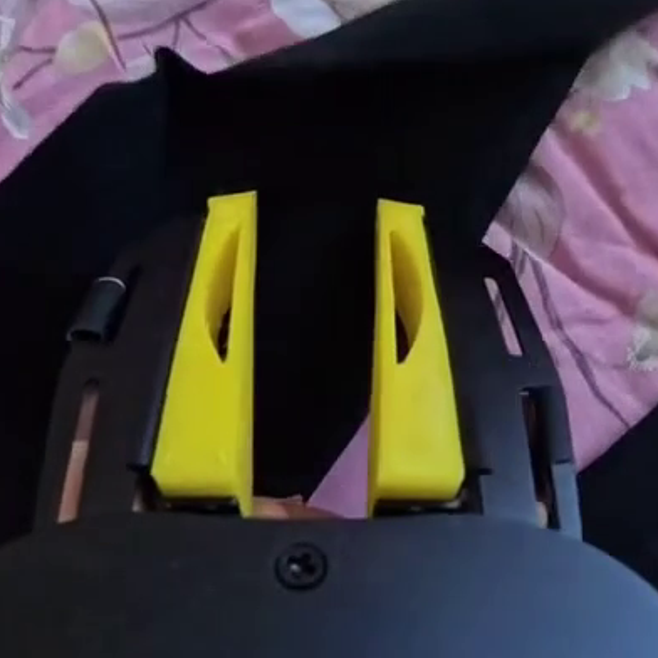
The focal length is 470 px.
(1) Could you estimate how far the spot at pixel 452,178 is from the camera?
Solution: ~18 cm
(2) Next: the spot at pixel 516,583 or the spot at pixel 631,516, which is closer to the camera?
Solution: the spot at pixel 516,583
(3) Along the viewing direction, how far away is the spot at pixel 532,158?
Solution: ~19 cm
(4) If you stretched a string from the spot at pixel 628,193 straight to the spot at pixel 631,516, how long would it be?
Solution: ~14 cm
